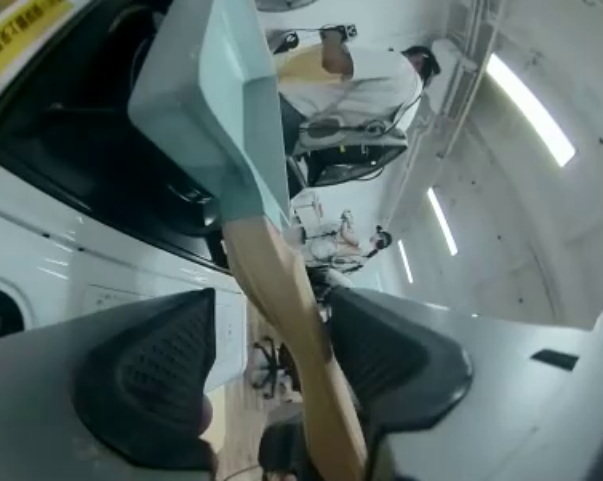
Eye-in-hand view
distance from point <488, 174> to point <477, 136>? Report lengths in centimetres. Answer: 60.2 centimetres
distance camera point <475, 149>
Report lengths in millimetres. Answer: 3202 millimetres
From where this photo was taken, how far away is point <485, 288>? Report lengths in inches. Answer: 156.3 inches
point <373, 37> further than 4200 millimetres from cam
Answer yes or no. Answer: No
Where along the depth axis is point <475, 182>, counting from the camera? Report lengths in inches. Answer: 139.1 inches
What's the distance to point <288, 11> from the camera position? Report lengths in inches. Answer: 73.4 inches
